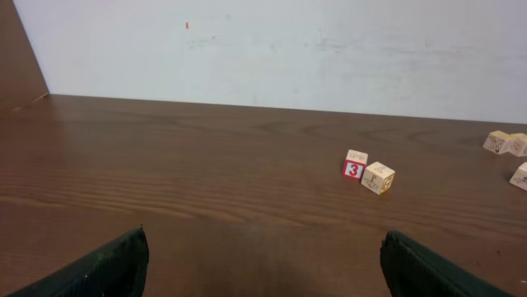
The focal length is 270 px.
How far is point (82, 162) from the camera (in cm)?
40.8
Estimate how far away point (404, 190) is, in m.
0.38
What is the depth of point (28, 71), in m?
0.59
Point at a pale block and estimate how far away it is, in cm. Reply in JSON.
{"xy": [496, 143], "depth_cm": 47.4}
